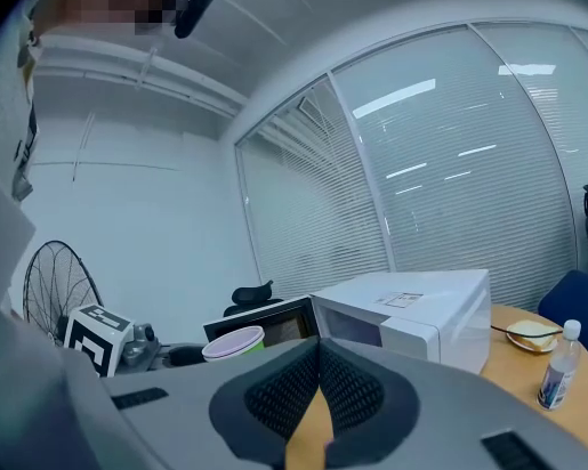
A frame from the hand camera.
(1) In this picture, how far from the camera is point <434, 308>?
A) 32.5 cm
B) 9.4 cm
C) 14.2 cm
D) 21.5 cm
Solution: D)
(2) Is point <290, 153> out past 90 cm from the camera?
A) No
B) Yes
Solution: B)
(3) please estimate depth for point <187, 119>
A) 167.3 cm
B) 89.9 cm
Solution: A)
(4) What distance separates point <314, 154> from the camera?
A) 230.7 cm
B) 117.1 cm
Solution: B)
